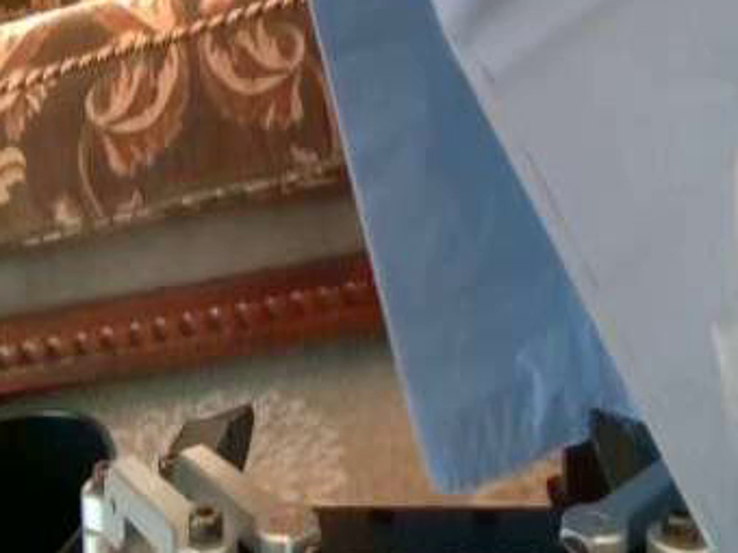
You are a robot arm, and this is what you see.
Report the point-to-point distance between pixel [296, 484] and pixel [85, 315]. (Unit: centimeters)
37.7 cm
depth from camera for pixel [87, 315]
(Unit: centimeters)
102.4 cm
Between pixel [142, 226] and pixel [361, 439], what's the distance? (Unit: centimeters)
37.2 cm
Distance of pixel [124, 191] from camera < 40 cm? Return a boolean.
false
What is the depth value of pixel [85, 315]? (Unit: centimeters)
102.4 cm
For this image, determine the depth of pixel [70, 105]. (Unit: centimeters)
88.0 cm
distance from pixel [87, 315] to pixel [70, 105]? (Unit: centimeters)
25.1 cm
